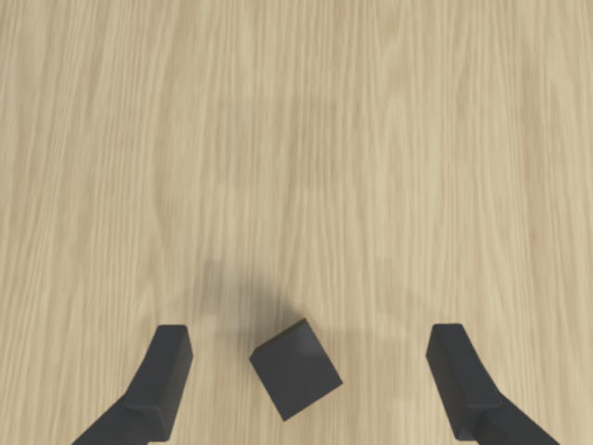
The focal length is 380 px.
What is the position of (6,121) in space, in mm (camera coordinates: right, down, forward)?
(-143, -49, 188)

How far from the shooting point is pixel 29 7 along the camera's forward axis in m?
0.199

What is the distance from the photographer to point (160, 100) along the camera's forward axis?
0.191m

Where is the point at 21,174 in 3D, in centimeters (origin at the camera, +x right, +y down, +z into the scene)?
(-13.2, -2.3, 18.4)

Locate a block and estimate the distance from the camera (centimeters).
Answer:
[295,369], 14.5 centimeters

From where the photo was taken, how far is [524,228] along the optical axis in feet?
0.596

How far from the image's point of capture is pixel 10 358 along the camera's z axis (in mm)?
169

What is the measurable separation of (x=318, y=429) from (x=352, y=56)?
178mm

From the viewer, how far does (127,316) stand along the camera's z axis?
173 millimetres

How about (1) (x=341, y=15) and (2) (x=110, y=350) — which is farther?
(1) (x=341, y=15)

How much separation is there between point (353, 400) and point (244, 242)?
86 mm

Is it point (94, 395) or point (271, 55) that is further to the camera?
point (271, 55)

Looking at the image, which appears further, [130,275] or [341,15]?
[341,15]

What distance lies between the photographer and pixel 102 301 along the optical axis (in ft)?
0.571

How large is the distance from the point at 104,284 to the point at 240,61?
0.415 feet

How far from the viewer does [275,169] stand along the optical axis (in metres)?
0.185

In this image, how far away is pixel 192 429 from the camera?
0.165 meters

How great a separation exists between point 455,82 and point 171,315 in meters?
0.179
